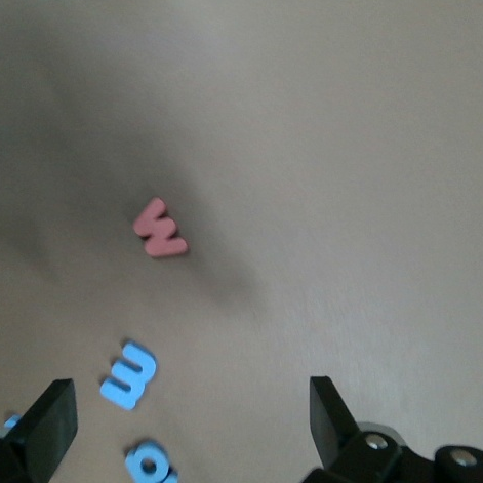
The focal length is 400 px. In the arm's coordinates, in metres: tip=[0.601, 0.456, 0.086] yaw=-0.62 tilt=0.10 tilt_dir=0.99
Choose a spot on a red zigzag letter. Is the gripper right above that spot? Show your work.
Red zigzag letter: at (152, 226)
Where the gripper would land: (201, 331)
Error right in the picture ≈ -0.028 m
Error up in the picture ≈ 0.067 m
Picture right, in the arm's axes = (cos(yaw), sin(yaw)) = (cos(-0.62), sin(-0.62)) = (0.814, -0.581)
Picture up, in the arm's axes = (-sin(yaw), cos(yaw)) = (0.581, 0.814)
Move = error right * picture right + error up * picture up = -0.028 * (0.814, -0.581) + 0.067 * (0.581, 0.814) = (0.016, 0.071) m
New position = tip + move = (0.601, 0.456) + (0.016, 0.071) = (0.617, 0.527) m
Distance to move = sqrt(0.016^2 + 0.071^2) = 0.073 m
Lined up (within 0.02 m)? 0.073 >= 0.02, so no
